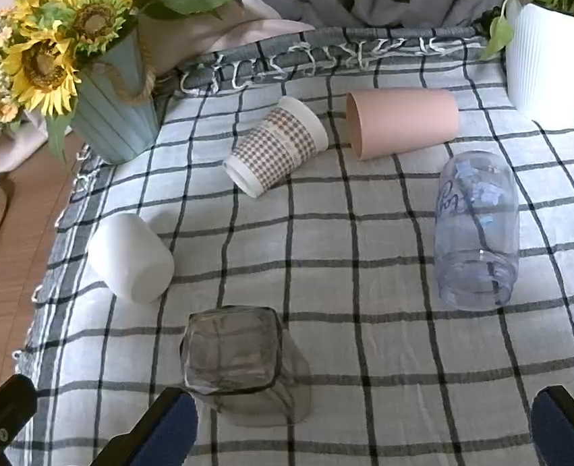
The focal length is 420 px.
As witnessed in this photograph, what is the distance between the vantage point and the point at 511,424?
0.780 ft

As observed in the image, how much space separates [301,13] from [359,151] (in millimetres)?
309

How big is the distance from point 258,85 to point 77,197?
0.296m

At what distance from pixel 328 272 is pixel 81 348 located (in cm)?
25.5

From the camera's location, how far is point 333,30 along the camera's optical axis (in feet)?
1.781

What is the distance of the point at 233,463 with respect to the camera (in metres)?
0.271

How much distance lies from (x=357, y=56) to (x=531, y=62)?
24.7 cm

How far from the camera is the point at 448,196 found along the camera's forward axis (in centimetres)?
30.5

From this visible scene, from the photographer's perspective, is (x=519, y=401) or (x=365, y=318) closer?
(x=519, y=401)

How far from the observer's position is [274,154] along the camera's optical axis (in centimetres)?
39.8

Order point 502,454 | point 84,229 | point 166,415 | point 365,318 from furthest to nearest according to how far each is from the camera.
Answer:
point 84,229, point 365,318, point 502,454, point 166,415

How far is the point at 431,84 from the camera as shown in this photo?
19.53 inches

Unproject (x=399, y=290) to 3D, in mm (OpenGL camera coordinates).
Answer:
(91, -46, -327)

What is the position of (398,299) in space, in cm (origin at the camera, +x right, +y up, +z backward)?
(8.9, -5.3, -32.3)

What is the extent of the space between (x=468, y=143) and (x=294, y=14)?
1.150 ft

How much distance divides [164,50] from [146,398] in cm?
46.9

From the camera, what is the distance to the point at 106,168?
21.30 inches

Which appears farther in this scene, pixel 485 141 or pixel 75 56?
pixel 485 141

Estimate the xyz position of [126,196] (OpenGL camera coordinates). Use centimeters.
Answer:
(-20.0, 4.7, -48.8)

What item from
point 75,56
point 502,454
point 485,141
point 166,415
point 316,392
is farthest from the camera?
point 485,141

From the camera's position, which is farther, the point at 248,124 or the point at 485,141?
the point at 248,124

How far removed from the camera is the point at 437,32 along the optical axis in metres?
0.507

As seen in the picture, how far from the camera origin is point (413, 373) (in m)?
0.282
